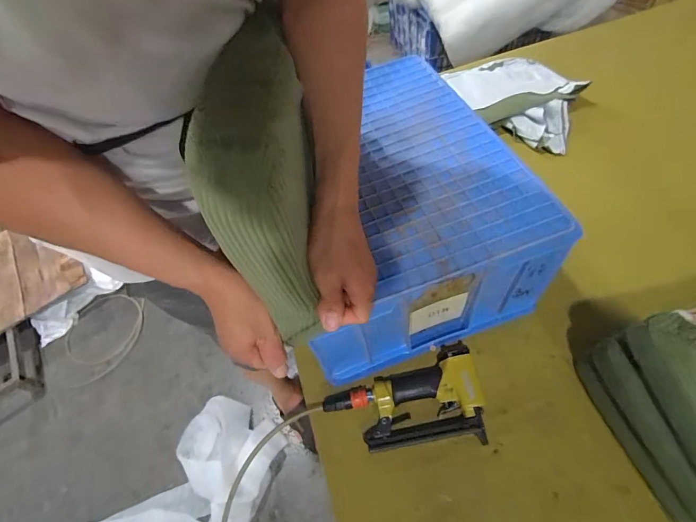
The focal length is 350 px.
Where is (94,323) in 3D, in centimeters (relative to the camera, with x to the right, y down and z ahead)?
(-100.0, 24.5, 138.1)

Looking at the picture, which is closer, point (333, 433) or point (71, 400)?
point (333, 433)

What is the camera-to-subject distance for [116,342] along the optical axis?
1309 millimetres

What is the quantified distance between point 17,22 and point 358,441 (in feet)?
1.96

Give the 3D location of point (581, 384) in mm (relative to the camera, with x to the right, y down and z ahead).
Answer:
(376, 200, 566)

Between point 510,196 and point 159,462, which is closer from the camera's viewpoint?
point 510,196

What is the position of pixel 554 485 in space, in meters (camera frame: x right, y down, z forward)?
(0.293, 0.319, 0.497)

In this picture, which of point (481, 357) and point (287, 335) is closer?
point (287, 335)

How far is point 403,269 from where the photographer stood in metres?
0.46

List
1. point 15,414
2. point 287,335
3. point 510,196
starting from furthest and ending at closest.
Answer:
point 15,414
point 510,196
point 287,335

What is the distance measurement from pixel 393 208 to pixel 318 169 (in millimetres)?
193

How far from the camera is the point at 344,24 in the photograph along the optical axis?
33.4 cm

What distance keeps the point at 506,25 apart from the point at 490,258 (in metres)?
1.35

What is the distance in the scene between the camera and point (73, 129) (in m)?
0.30

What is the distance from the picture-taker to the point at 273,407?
1111 mm

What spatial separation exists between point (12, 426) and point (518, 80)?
1.89 metres

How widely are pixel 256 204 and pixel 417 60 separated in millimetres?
626

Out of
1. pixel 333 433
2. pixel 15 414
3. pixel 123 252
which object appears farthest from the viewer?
pixel 15 414

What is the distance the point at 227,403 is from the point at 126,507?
36.3 cm

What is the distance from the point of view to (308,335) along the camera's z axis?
0.39 metres

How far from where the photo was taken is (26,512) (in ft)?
3.23

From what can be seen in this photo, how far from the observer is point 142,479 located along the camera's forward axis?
101.8cm

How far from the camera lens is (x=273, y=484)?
38.54 inches
